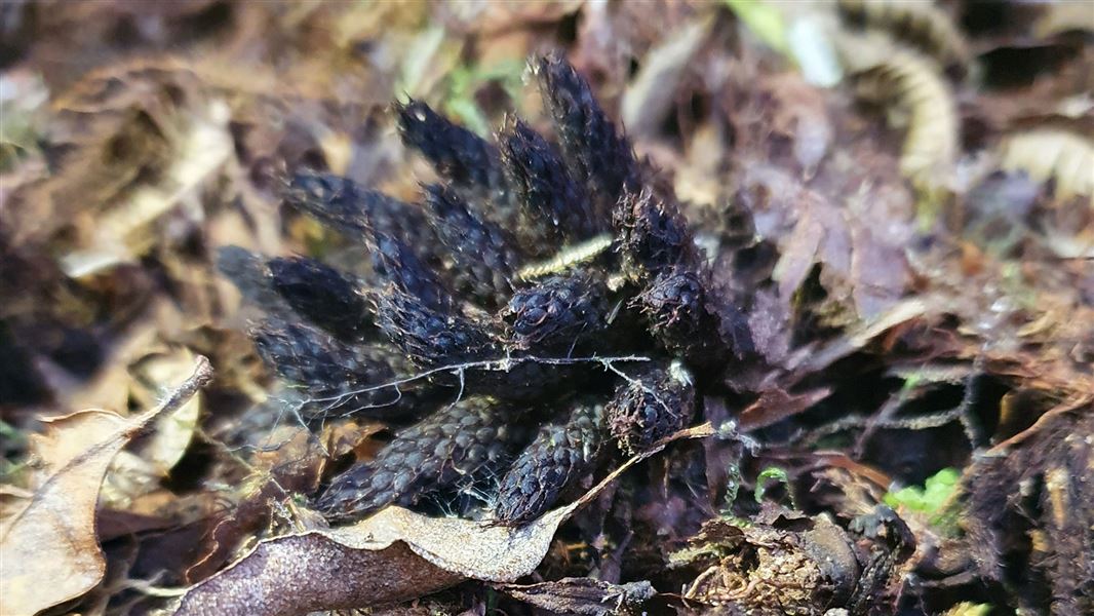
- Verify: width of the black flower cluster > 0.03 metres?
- yep
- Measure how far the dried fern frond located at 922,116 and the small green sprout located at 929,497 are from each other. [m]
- 0.058 metres
